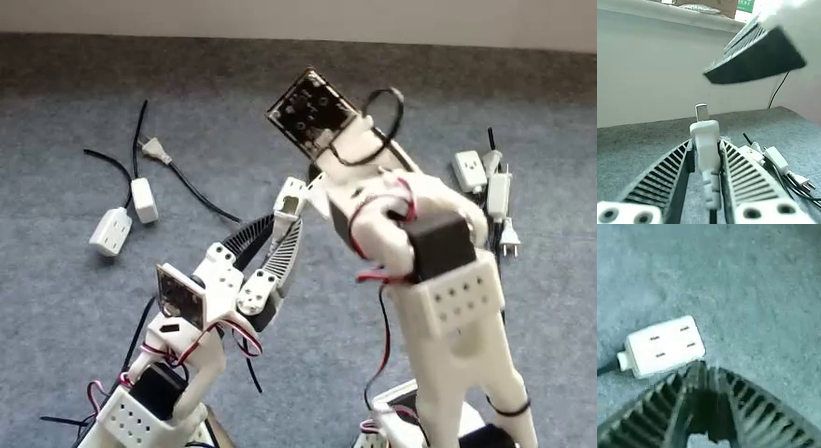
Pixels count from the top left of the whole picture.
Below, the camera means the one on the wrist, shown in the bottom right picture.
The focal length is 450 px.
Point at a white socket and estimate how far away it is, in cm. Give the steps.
Location: (659, 346)
Opposite edges: (620, 361), (699, 335)
Apparent size = √((699 - 620)² + (361 - 335)²) = 83 px
Actual size ≈ 5.4 cm
Depth = focal length · actual size / apparent size = 450 · 5.4 / 83 = 29.3 cm
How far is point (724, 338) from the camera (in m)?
0.343
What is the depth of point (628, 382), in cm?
30.3
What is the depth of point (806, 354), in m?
0.367
